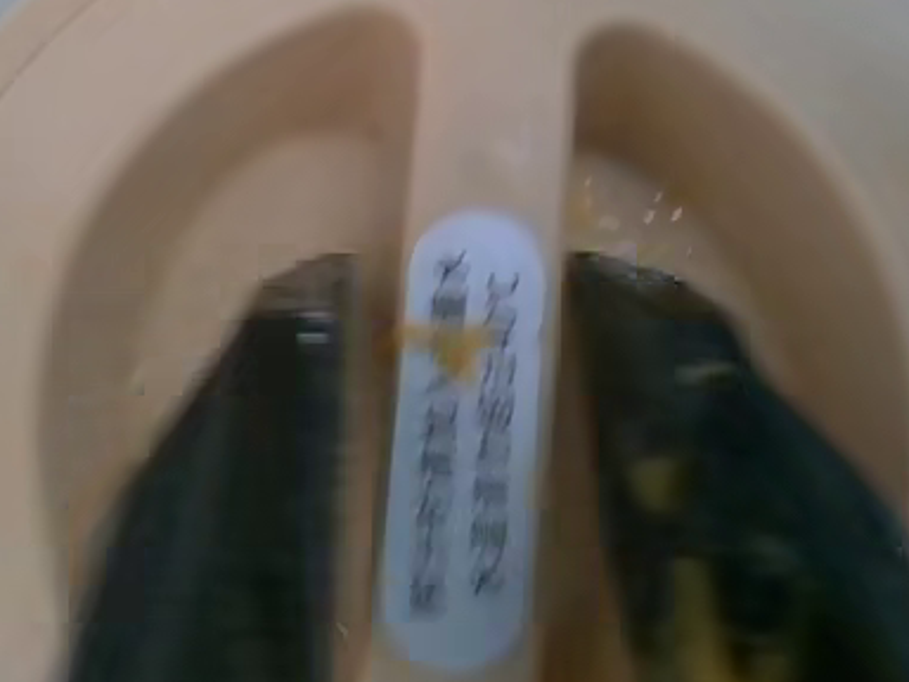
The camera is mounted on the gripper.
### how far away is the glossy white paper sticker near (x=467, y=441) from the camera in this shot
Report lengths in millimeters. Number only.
83

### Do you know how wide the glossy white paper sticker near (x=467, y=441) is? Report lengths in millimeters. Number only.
13

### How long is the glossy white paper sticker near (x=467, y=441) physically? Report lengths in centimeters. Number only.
4.2

